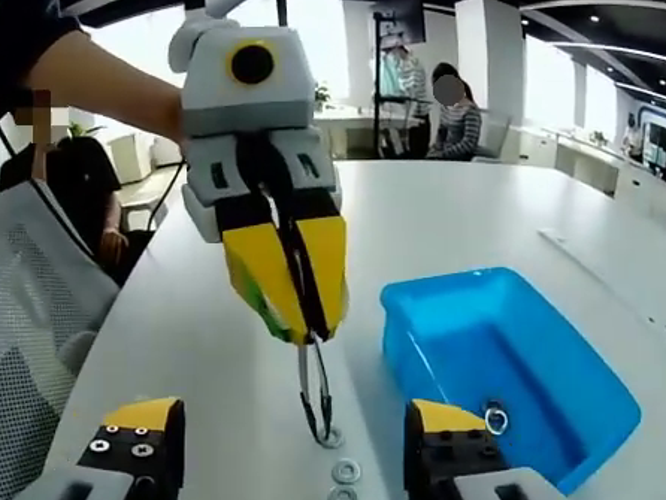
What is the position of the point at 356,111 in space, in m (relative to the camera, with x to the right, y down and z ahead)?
(0.217, -1.174, 2.491)

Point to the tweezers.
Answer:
(309, 381)

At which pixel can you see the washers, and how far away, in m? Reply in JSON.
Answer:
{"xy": [342, 494], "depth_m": 0.128}

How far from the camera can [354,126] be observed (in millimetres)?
2180

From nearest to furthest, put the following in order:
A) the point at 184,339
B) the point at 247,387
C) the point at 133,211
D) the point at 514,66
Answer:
the point at 247,387, the point at 184,339, the point at 133,211, the point at 514,66

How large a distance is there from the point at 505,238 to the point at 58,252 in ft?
1.79

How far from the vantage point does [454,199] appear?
1.766 feet

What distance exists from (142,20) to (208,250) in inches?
186.09

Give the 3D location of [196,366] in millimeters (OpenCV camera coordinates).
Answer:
(-99, 86, 204)

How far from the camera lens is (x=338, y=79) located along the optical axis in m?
3.71

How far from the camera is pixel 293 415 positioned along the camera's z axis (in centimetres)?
17.5

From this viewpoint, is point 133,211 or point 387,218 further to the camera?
point 133,211

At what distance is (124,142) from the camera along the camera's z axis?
3124 millimetres

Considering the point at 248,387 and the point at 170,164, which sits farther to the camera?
the point at 170,164

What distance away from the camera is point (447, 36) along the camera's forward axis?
3.56 metres

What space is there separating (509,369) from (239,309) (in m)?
0.23

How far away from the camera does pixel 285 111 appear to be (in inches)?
6.28

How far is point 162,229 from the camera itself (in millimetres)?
429

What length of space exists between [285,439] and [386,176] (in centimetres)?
57.9
